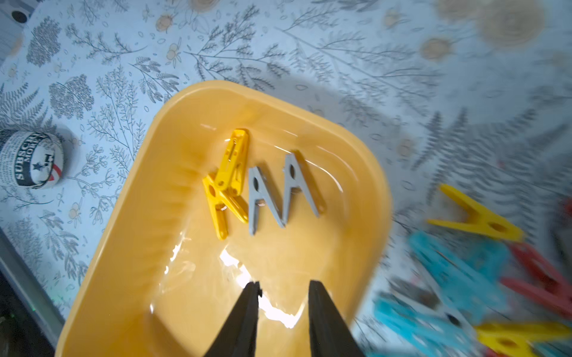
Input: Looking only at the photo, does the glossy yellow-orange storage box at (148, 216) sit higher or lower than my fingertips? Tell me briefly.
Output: The glossy yellow-orange storage box at (148, 216) is higher in the photo.
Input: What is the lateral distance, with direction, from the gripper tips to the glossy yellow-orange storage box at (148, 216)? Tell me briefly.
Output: About 109 mm left, I think.
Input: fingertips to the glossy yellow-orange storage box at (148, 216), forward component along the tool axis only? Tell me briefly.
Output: 67 mm more.
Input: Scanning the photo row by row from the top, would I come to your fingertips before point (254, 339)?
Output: Yes.
